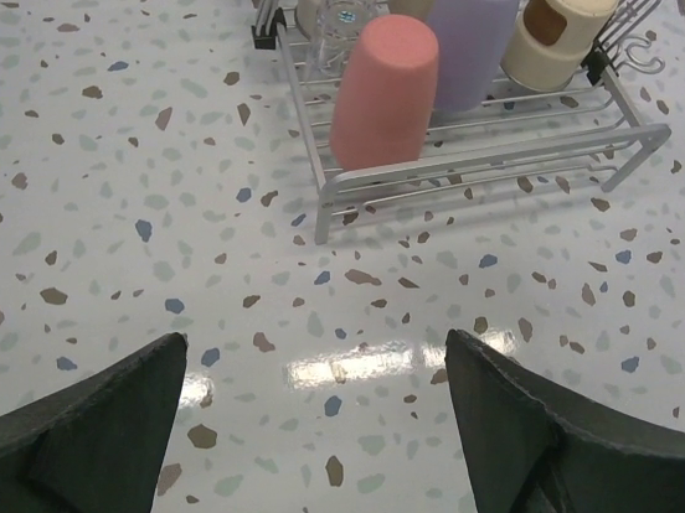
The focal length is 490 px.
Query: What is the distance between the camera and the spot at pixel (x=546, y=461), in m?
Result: That's 0.079 m.
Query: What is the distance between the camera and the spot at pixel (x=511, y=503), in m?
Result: That's 0.094 m.
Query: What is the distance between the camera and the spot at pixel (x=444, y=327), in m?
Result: That's 0.399 m.
